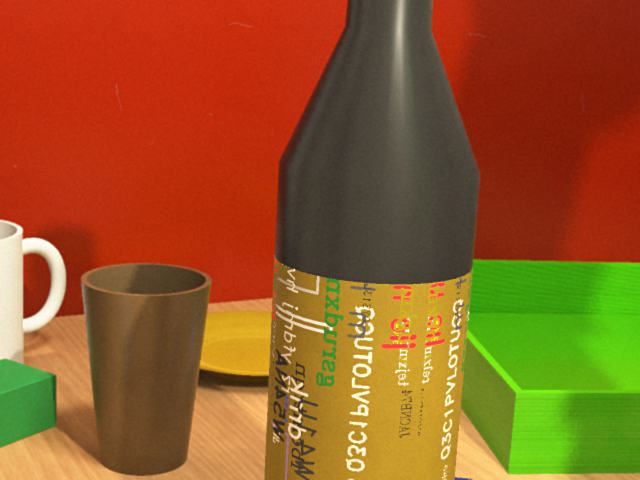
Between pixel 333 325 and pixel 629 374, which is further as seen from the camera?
pixel 629 374

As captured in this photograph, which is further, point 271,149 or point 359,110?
point 271,149

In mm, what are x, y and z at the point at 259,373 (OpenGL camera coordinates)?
(-38, -85, -680)

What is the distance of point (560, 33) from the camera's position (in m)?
0.988

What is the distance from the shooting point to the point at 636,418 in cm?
58.6

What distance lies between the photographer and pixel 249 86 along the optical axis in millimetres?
855

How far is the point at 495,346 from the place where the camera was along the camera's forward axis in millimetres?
797

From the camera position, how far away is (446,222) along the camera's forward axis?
1.239ft

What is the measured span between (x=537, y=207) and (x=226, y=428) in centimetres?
49.5

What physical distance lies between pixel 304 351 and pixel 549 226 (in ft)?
2.246

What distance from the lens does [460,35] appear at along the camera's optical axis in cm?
93.8

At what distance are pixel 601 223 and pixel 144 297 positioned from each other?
651 millimetres

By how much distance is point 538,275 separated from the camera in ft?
2.903

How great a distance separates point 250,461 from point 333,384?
21.3cm

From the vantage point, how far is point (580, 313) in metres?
0.897

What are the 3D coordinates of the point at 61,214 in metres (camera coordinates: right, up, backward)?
(-0.195, 0.019, -0.806)
